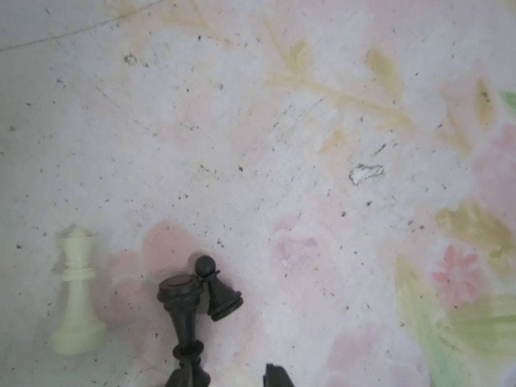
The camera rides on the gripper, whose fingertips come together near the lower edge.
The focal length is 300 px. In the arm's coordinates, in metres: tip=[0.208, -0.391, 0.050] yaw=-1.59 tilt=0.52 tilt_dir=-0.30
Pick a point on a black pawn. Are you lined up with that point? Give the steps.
Black pawn: at (221, 295)
Where the gripper would land: (215, 339)
Gap right in the image ≈ 0.002 m
Gap up in the image ≈ 0.021 m
Image right, in the arm's axes = (cos(yaw), sin(yaw)) = (cos(-1.59), sin(-1.59)) = (-0.019, -1.000)
Image up, in the arm's axes = (-sin(yaw), cos(yaw)) = (1.000, -0.019)
Move = gap right × image right + gap up × image up = 0.002 × (-0.019, -1.000) + 0.021 × (1.000, -0.019) = (0.021, -0.002) m
New position = tip + move = (0.208, -0.391) + (0.021, -0.002) = (0.229, -0.393) m
Length of the move = √(0.021² + (-0.002)²) = 0.021 m
Lined up (within 0.02 m)? 0.021 ≥ 0.02, so no
